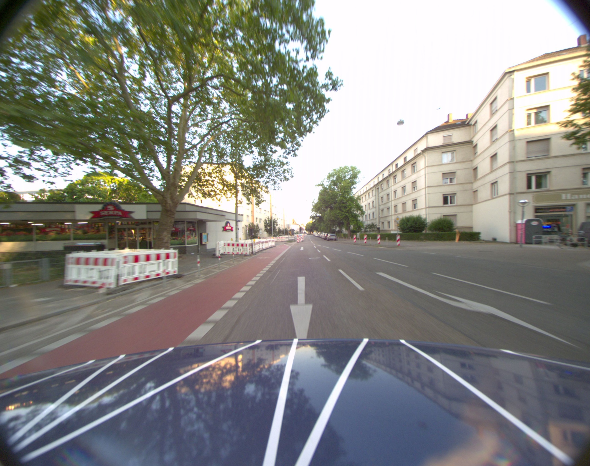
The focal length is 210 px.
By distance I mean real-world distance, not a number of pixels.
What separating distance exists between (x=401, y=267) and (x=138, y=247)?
1990 cm

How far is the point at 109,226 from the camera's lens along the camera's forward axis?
56.1ft

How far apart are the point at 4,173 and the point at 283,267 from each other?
14.1 m

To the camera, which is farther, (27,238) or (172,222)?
(27,238)

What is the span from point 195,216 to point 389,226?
4146cm

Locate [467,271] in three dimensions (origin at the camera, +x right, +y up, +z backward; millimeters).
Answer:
(6587, -1404, -7969)

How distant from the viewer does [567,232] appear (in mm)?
17061

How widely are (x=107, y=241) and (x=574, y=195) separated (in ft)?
130

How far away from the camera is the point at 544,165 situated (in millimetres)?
18991

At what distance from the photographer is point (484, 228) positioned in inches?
989

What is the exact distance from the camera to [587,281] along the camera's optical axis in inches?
249

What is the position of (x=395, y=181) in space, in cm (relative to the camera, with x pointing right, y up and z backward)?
(2019, 1105, -4212)

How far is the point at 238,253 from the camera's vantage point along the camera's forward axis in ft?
56.4

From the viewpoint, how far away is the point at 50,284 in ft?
25.1

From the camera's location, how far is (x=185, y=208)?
1717 cm

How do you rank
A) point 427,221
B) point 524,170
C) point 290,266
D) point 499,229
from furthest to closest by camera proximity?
1. point 427,221
2. point 499,229
3. point 524,170
4. point 290,266

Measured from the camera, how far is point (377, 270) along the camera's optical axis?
8.76 m

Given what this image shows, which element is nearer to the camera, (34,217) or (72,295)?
(72,295)

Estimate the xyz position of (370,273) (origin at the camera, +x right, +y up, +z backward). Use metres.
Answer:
(2.91, -1.51, -8.19)

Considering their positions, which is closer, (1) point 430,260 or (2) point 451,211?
(1) point 430,260

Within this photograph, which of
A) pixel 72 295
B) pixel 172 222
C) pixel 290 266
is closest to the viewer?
pixel 72 295

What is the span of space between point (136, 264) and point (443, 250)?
19359 millimetres

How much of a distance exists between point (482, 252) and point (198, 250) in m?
22.1
